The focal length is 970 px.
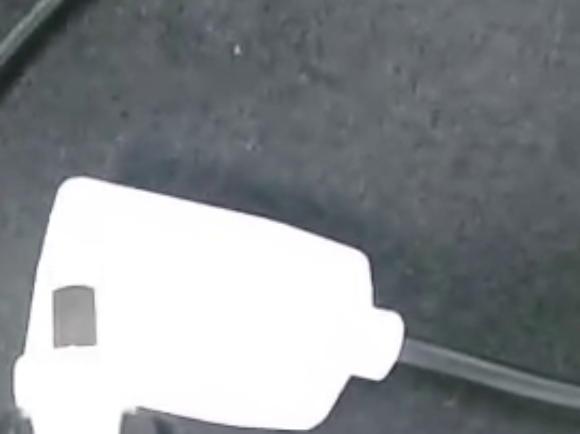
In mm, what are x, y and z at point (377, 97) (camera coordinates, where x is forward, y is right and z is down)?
(156, 13, -18)

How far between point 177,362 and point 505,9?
0.072 meters

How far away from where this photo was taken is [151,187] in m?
0.156

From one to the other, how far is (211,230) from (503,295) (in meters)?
0.052

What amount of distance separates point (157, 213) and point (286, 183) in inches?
0.94

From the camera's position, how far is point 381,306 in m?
0.164

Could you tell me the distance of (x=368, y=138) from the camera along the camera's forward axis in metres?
0.157

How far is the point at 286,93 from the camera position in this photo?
0.155 meters

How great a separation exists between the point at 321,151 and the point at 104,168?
34 millimetres

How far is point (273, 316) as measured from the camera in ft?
0.473

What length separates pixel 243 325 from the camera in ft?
0.472

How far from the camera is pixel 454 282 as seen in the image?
165mm

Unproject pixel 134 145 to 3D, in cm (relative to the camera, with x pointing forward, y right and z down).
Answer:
(15.5, -2.5, -1.2)

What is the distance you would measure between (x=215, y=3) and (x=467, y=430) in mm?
84

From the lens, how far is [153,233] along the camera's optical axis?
0.467 ft

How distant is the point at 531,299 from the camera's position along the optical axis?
0.546 ft

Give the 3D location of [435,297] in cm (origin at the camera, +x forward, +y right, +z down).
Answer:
(16.5, 2.4, 1.3)

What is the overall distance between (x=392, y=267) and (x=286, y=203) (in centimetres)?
2.1
